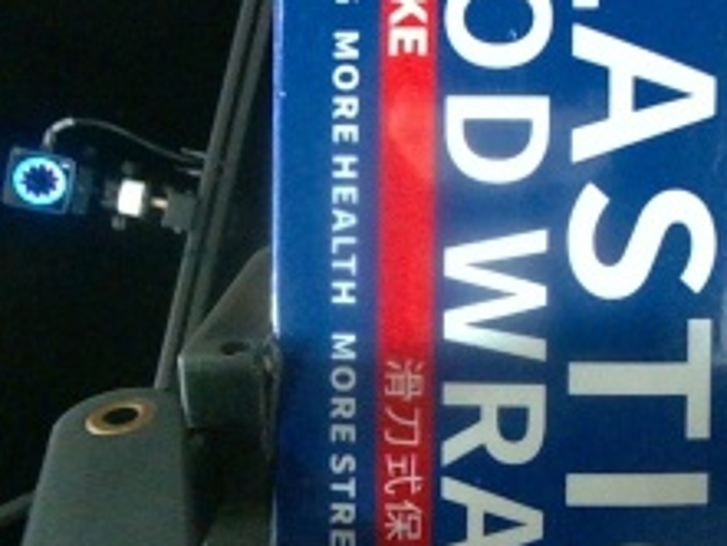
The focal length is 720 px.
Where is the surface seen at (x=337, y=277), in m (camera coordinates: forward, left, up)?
(0.075, 0.002, 0.000)

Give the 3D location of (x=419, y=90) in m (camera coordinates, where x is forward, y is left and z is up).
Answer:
(0.072, -0.006, 0.019)

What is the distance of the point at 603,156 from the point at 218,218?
0.803 m

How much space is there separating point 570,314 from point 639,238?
0.010 meters

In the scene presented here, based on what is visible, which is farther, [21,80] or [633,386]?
[21,80]

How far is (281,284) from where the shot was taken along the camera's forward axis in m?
0.076

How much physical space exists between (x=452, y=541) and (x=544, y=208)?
3.6cm

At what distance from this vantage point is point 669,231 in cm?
7.0

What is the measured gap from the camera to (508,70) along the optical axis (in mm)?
71

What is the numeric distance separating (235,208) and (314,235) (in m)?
0.790

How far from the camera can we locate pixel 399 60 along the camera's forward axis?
72 mm

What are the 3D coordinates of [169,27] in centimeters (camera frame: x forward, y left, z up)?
(87.2, 22.8, 29.3)

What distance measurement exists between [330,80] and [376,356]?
29 mm

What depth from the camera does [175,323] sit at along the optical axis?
865 mm

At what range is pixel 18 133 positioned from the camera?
877 mm

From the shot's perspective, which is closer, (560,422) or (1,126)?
(560,422)

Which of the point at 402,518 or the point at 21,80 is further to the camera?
the point at 21,80

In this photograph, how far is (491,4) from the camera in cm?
7.1

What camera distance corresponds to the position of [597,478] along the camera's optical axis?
73mm

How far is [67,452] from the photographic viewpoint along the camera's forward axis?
0.069m

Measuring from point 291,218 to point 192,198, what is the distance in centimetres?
80.3
